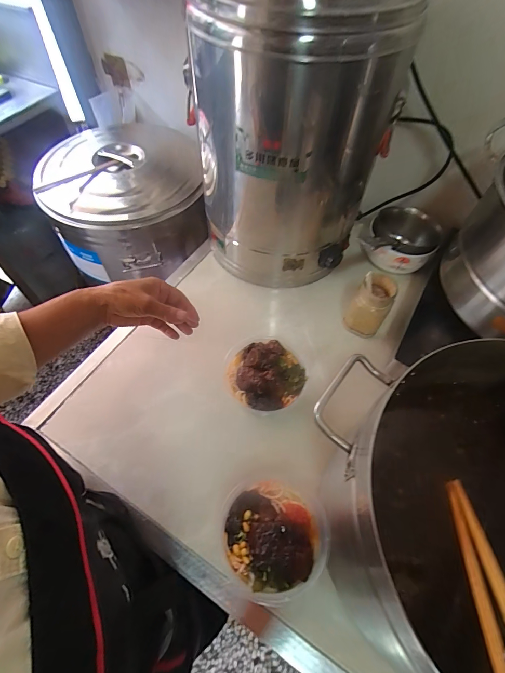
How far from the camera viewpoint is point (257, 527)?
419 millimetres

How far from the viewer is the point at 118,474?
0.502 meters

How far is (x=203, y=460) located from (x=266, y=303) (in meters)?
0.334

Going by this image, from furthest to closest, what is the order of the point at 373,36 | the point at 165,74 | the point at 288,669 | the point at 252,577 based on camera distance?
the point at 288,669, the point at 165,74, the point at 252,577, the point at 373,36

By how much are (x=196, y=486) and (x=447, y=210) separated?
0.817 metres

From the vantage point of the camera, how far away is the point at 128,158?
2.451 ft

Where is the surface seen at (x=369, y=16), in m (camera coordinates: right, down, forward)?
(0.121, -0.330, 0.336)

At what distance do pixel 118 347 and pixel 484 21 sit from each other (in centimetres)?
74.0

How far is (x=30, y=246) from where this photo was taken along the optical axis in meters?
1.185

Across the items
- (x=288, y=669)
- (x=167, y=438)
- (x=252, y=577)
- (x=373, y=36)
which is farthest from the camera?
(x=288, y=669)

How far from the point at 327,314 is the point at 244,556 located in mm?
449

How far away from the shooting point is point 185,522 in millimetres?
480

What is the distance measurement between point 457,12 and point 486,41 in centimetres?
8.8

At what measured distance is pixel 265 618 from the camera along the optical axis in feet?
1.415

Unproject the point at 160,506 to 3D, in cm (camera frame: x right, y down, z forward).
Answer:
(-13.8, 25.4, 48.8)

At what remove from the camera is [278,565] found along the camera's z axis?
0.399 metres

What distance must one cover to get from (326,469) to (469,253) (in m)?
0.455

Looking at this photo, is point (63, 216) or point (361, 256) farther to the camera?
point (361, 256)

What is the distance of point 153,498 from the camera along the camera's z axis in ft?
1.615

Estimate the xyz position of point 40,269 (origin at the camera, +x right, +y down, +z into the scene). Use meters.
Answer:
(-0.809, -0.254, 1.241)

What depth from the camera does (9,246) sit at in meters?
1.169

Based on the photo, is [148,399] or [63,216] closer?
[148,399]

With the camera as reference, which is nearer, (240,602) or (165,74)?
(240,602)
